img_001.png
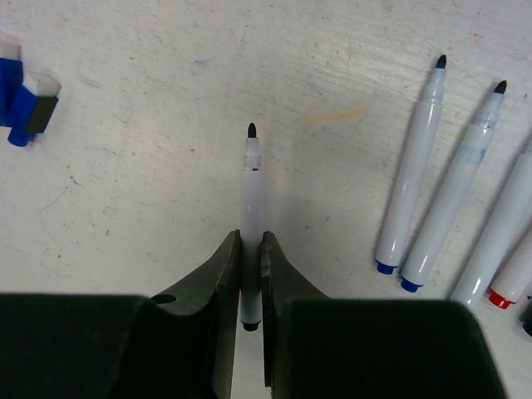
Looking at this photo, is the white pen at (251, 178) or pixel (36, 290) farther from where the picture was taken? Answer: Pixel (36, 290)
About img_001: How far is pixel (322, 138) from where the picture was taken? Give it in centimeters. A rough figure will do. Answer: 14 cm
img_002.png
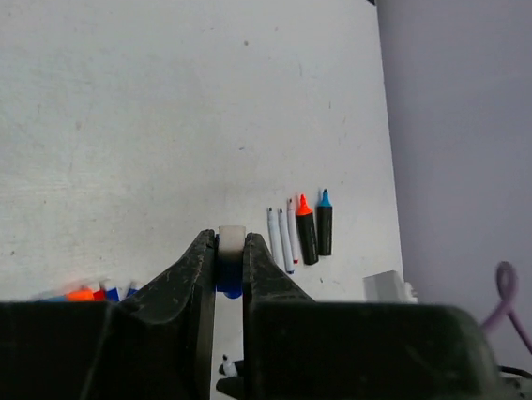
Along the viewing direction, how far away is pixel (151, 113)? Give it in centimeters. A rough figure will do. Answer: 37 cm
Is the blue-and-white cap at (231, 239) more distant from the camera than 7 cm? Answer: Yes
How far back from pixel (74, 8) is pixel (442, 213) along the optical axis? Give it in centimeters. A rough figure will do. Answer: 42 cm
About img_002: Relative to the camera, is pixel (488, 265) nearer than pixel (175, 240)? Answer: No
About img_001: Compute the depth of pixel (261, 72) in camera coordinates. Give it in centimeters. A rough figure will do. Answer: 14 cm
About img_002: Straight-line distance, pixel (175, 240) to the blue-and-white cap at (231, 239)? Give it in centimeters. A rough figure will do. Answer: 26 cm
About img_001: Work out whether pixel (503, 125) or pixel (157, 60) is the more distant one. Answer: Pixel (157, 60)
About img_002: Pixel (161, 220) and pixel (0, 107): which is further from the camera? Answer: Pixel (161, 220)
